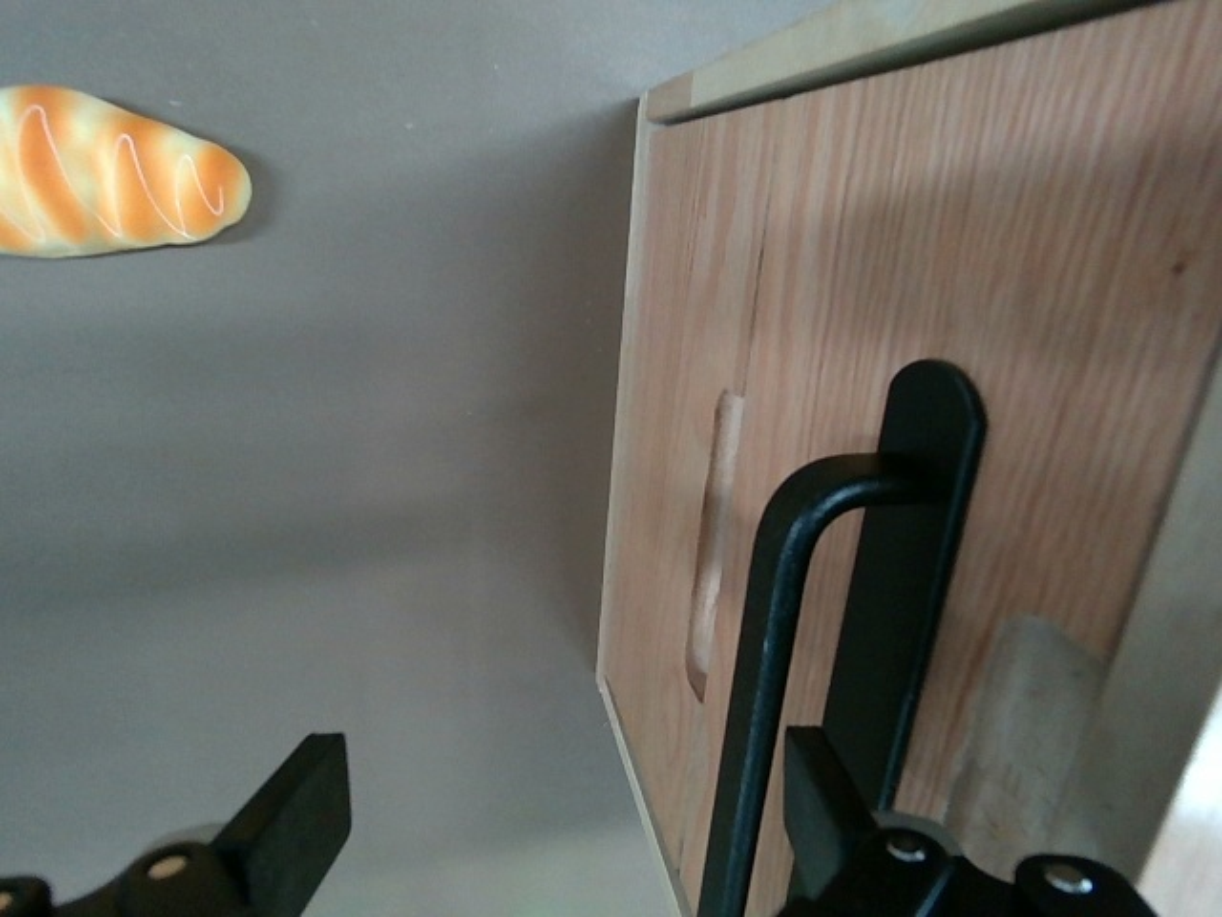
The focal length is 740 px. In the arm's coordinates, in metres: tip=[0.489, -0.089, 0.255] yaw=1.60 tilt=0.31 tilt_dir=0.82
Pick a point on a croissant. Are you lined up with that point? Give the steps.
Croissant: pixel (100, 180)
Where the gripper would land: (485, 398)
Offset right in the image ~ -0.145 m
Offset up in the image ~ 0.110 m
Image right, in the arm's axes = (cos(yaw), sin(yaw)) = (cos(1.60), sin(1.60)) = (-0.029, 1.000)
Image up, in the arm's axes = (-sin(yaw), cos(yaw)) = (-1.000, -0.029)
Move = offset right * image right + offset up * image up = -0.145 * (-0.029, 1.000) + 0.110 * (-1.000, -0.029) = (-0.106, -0.148) m
Target = tip + move = (0.489, -0.089) + (-0.106, -0.148) = (0.383, -0.237) m
Length of the move = sqrt((-0.106)**2 + (-0.148)**2) = 0.182 m
Lined up (within 0.02 m)? 0.182 >= 0.02, so no
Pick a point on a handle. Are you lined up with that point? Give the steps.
Handle: pixel (913, 486)
Where the gripper would land: (485, 398)
Offset right in the image ~ 0.071 m
Offset up in the image ~ 0.050 m (measured parallel to the ground, though from here the point appears below the landing spot)
Image right, in the arm's axes = (cos(yaw), sin(yaw)) = (cos(1.60), sin(1.60)) = (-0.029, 1.000)
Image up, in the arm's axes = (-sin(yaw), cos(yaw)) = (-1.000, -0.029)
Move = offset right * image right + offset up * image up = 0.071 * (-0.029, 1.000) + 0.050 * (-1.000, -0.029) = (-0.052, 0.070) m
Target = tip + move = (0.489, -0.089) + (-0.052, 0.070) = (0.437, -0.019) m
Length of the move = sqrt((-0.052)**2 + 0.070**2) = 0.087 m
Lined up (within 0.02 m)? 0.087 >= 0.02, so no
